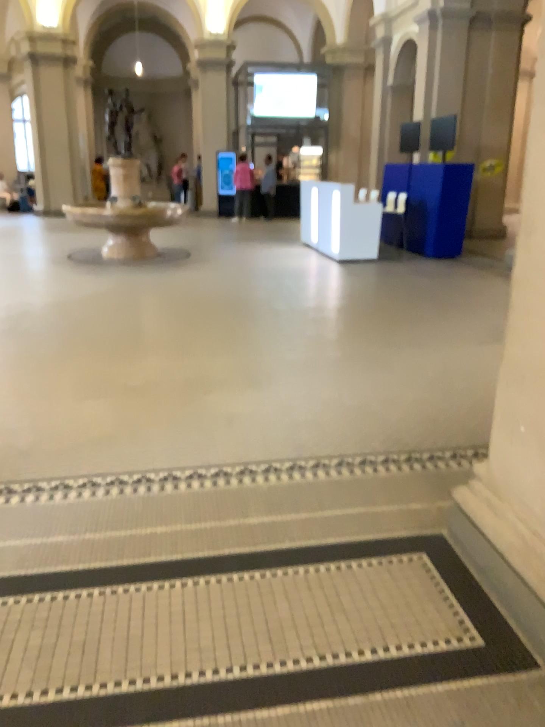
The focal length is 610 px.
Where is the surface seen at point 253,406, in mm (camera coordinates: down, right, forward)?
(279, -131, 3807)

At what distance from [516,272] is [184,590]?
157 cm

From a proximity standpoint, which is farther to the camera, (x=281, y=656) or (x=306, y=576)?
(x=306, y=576)

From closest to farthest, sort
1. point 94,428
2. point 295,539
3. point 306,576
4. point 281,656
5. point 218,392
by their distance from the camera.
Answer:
point 281,656 → point 306,576 → point 295,539 → point 94,428 → point 218,392

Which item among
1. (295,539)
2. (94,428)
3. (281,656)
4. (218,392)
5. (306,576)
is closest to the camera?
(281,656)

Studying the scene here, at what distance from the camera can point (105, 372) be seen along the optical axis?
436 centimetres

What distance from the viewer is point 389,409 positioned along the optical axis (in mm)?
3766

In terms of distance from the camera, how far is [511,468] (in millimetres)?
2109

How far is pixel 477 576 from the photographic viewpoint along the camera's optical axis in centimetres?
221

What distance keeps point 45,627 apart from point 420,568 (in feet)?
4.33

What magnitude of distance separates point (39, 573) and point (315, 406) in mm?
1992

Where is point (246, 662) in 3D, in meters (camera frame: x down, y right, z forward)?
(0.91, -0.08, 1.84)

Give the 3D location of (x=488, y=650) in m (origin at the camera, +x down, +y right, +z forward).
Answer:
(0.89, 0.66, 1.89)

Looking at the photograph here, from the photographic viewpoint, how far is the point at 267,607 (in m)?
2.07

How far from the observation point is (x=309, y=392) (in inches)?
159

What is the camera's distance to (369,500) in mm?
2721

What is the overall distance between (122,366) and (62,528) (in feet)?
6.84

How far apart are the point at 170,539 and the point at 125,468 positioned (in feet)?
2.27

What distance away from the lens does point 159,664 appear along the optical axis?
1827mm

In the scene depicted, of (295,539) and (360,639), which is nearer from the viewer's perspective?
(360,639)

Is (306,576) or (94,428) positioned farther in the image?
(94,428)

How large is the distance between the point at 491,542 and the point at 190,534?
3.76ft

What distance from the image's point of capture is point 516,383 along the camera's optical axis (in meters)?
2.04
